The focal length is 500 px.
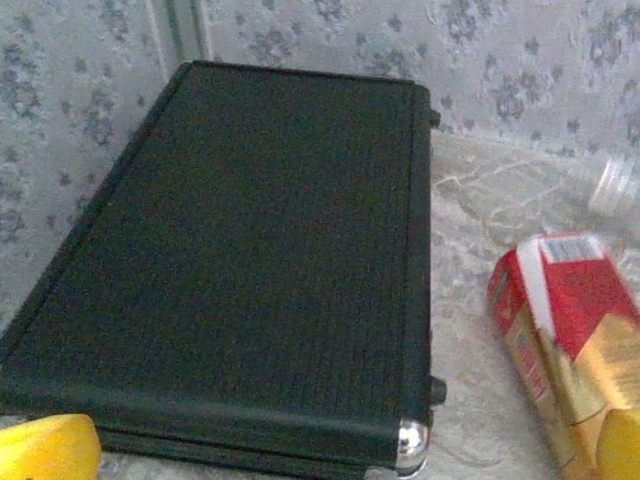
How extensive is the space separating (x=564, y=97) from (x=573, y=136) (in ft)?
0.14

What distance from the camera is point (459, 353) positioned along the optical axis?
30.5cm

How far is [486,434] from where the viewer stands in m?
0.27

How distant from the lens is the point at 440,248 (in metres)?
0.36

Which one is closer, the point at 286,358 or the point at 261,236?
the point at 286,358

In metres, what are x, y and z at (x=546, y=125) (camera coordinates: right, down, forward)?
(0.209, -0.105, 0.453)

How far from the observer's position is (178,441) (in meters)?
0.23

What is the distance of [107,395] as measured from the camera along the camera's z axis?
218 millimetres

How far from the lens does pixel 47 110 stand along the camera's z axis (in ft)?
1.19

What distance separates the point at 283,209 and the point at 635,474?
23.6cm

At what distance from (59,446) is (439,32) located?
42.7 cm

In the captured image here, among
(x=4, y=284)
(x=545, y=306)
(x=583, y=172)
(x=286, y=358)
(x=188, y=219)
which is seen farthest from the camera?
(x=583, y=172)

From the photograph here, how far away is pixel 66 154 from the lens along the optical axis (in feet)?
1.28

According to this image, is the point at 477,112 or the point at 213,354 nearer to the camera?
the point at 213,354

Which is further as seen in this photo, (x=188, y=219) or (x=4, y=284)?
(x=4, y=284)

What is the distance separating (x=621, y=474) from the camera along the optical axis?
0.273ft

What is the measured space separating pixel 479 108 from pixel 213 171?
0.27 metres

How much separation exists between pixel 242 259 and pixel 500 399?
0.555 ft

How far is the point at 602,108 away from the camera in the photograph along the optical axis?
42.7 cm

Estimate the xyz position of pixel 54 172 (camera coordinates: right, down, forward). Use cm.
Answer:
(-19.9, -5.0, 38.0)

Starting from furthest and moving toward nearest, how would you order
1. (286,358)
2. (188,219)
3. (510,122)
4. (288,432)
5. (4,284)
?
(510,122) → (4,284) → (188,219) → (286,358) → (288,432)

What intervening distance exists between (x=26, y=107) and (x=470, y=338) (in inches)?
13.06

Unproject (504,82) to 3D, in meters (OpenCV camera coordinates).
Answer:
(0.163, -0.139, 0.438)
